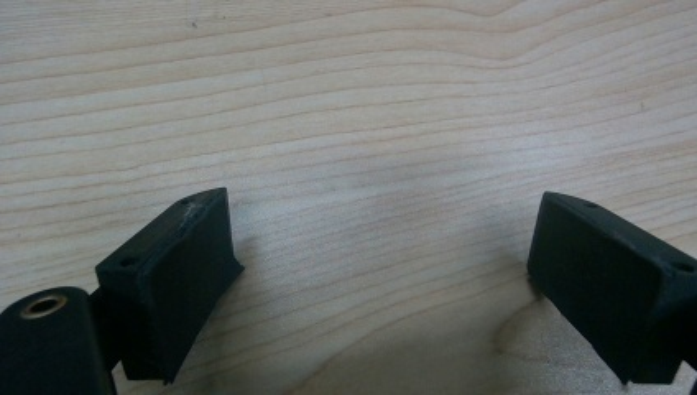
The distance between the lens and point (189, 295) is 0.071 meters.
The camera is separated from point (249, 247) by 0.103 meters.
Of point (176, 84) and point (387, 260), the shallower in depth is point (387, 260).
